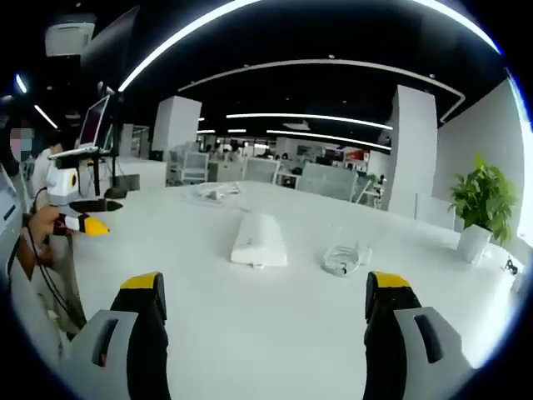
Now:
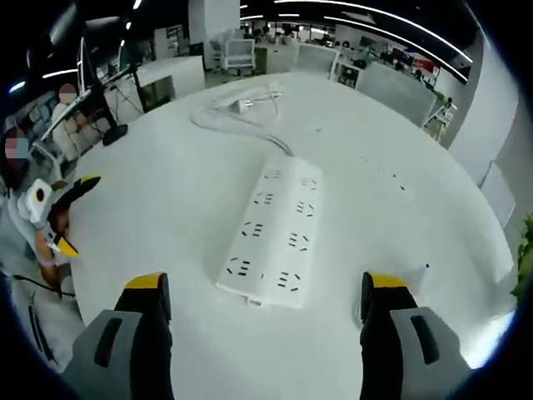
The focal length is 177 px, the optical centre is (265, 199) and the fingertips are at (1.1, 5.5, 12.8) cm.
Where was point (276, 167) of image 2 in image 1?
[251, 217]
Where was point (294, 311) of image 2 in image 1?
[282, 268]
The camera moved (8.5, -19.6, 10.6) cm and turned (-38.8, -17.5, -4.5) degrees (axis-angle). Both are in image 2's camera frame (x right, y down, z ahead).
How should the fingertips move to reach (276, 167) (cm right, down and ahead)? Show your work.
Same point in image 1: (251, 217)
Lens distortion: small
With the camera's turn undone = (251, 217) rotated by (38.8, 17.5, 4.5) degrees = (315, 83)
Parallax in y = 83 − 167 = -84 px
Pixels from centre = 83 − 199 = -116 px
Depth = (focal length × move down − pixels from centre × move ahead) / parallax = (177 × (-19.6) − (-116) × 10.6) / (-84) = (-3469.2 − (-1229.6)) / (-84) = -2239.6 / (-84) = 26.7 cm
Right of the camera = (x − centre x) × depth / focal length = (276 − 265) × 26.7 / 177 = 1.7 cm
Down from the camera = (y − centre y) × depth / focal length = (167 − 199) × 26.7 / 177 = -4.8 cm
Offset = (right, down, depth) − fingertips = (1.7, -4.8, 26.7) − (1.1, 5.5, 12.8) = (0.6, -10.3, 13.9) cm
Between the fingers? no
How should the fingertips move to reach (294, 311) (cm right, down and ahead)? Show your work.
Same point in image 1: (282, 268)
Lens distortion: significant, but it mostly cancels in the depth
With the camera's turn undone = (282, 268) rotated by (38.8, 17.5, 4.5) degrees = (340, 146)
Parallax in y = 146 − 311 = -165 px
Pixels from centre = 146 − 199 = -53 px
Depth = (focal length × move down − pixels from centre × move ahead) / parallax = (177 × (-19.6) − (-53) × 10.6) / (-165) = (-3469.2 − (-561.8)) / (-165) = -2907.4 / (-165) = 17.6 cm
Right of the camera ≈ 3.4 cm
Down from the camera ≈ 13.2 cm
Offset = (right, down, depth) − fingertips = (3.4, 13.2, 17.6) − (1.1, 5.5, 12.8) = (2.3, 7.7, 4.8) cm
Between the fingers? no
